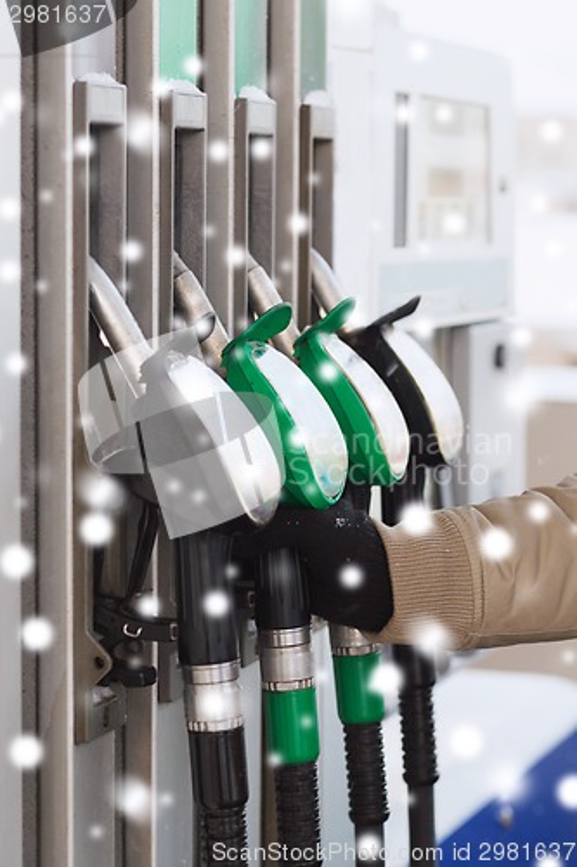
Please work out how wide the black glove at (331,560) is.
Options: 0.11 m | 0.05 m
0.11 m
